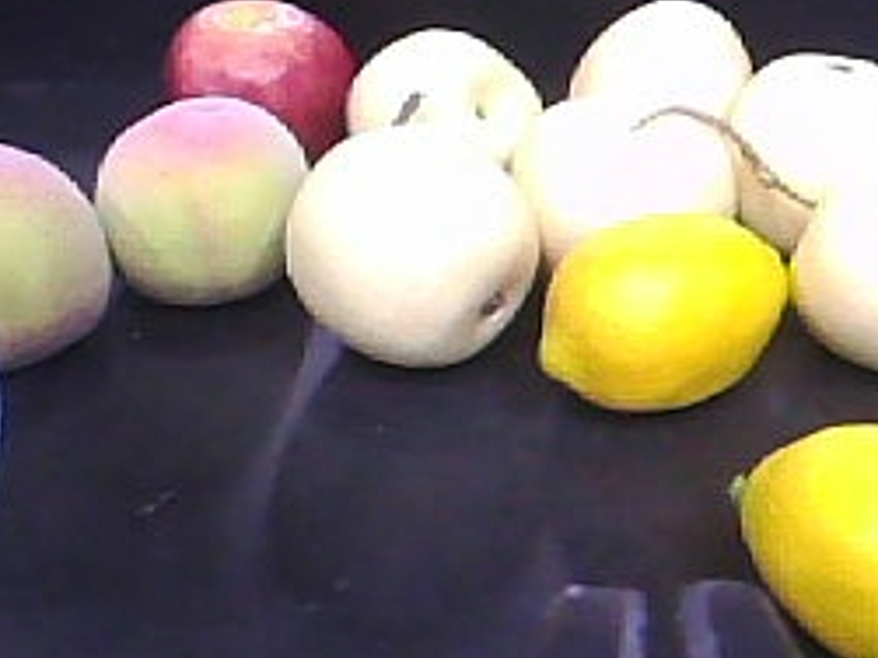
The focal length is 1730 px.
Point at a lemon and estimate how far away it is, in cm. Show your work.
Location: (662, 306)
Edge pixels: (543, 313), (781, 313)
Span in pixels = 781 - 543 = 238 px
Actual span ≈ 8.1 cm
Distance from the camera = focal length · actual span / span in pixels = 1730 · 8.1 / 238 = 58.9 cm
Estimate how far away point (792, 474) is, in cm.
47.7
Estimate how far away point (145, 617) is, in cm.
49.9
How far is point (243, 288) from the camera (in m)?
0.64
